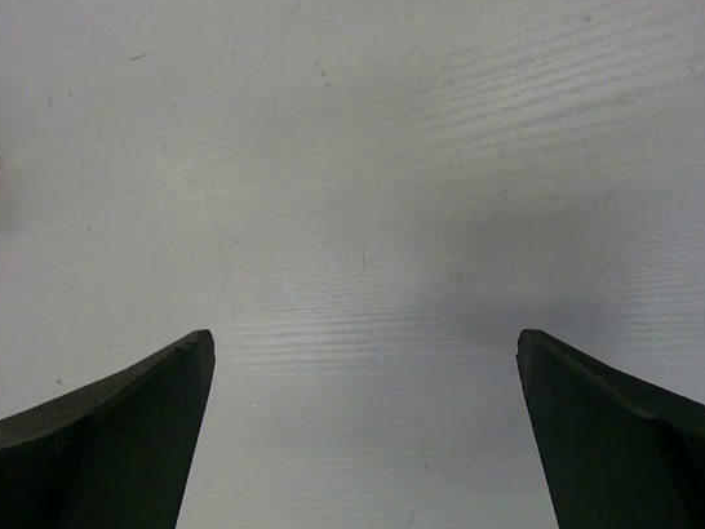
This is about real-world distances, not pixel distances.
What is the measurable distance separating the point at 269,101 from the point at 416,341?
4.59 inches

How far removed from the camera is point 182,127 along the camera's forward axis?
23.3 centimetres

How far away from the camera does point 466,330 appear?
19.7 centimetres

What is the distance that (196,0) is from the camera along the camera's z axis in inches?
8.63

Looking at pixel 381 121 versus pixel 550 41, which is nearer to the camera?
pixel 550 41

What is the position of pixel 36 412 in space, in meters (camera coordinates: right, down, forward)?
(-0.055, 0.026, 0.090)

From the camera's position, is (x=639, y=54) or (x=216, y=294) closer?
(x=639, y=54)

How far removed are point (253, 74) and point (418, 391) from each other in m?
0.15

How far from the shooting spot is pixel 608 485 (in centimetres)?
9.1

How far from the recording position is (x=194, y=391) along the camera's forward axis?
0.437 feet

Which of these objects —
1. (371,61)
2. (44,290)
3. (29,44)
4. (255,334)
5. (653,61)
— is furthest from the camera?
(44,290)

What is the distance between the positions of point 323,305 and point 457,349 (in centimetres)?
6.0

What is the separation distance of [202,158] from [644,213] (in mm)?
181

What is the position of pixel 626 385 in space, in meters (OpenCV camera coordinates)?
(0.053, 0.023, 0.096)

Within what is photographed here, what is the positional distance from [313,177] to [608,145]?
112mm

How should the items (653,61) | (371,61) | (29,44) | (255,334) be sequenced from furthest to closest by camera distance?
(29,44) > (255,334) > (371,61) > (653,61)

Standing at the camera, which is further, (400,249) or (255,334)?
(255,334)

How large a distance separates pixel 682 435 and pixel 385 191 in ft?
0.48

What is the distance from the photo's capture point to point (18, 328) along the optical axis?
30.5cm

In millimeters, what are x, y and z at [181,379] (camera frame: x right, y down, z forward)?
(-42, 28, 125)

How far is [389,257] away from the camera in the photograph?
0.20 metres

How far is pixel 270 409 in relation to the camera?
9.52 inches

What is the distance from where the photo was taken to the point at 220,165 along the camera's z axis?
229 mm
